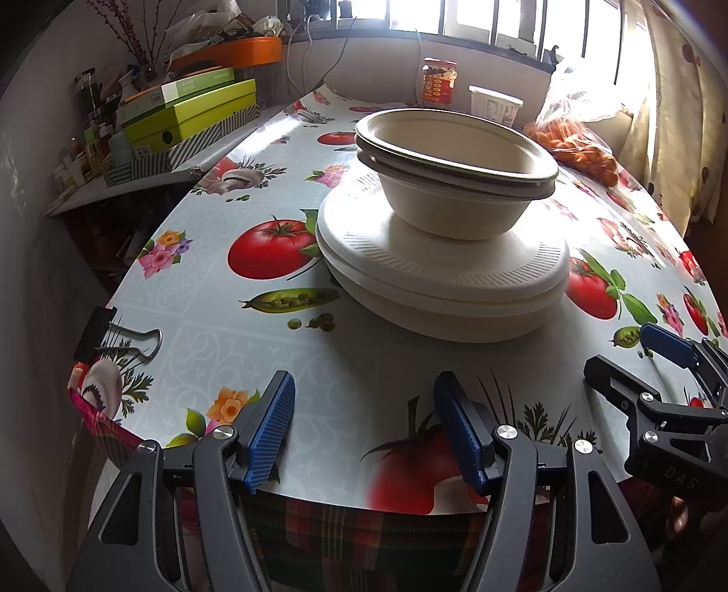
Which has the lower depth value, the table at (x=355, y=364) or the bowls at (x=455, y=182)? The bowls
Which has the lower depth value, the point at (x=360, y=306) or the point at (x=321, y=496)? The point at (x=321, y=496)
Which has the lower depth value, the point at (x=543, y=145) or the plates at (x=444, y=283)? The plates at (x=444, y=283)
Which has the lower depth value, the point at (x=583, y=401) or the point at (x=568, y=352)? The point at (x=583, y=401)
